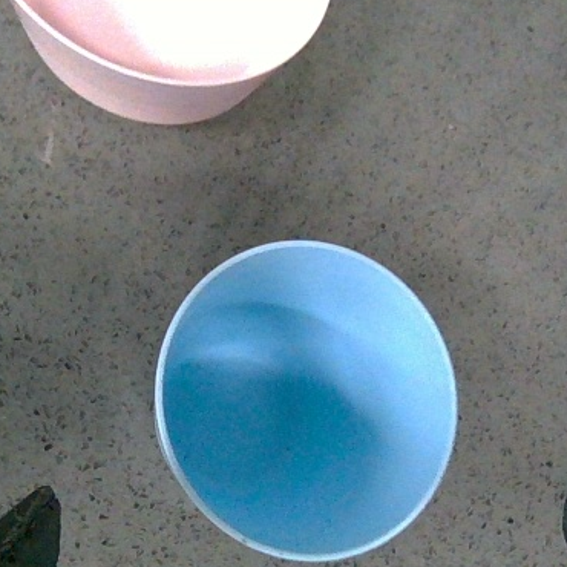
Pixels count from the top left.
**What left/right and up/down correction puts the pink bowl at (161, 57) dead ahead of the jaws, in mm? Roughly is fine.**
left: 46, up: 55

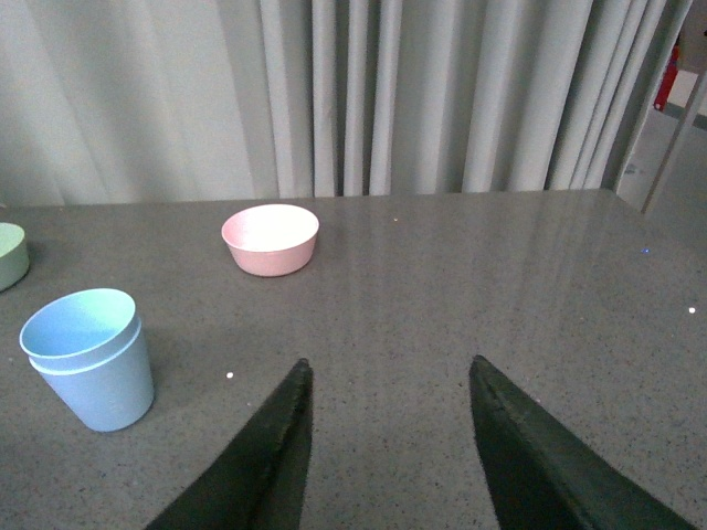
**What left/right and up/down correction puts the blue cup at (108, 375) dead ahead of the jaws, in mm? Roughly is fine.**
left: 186, down: 155

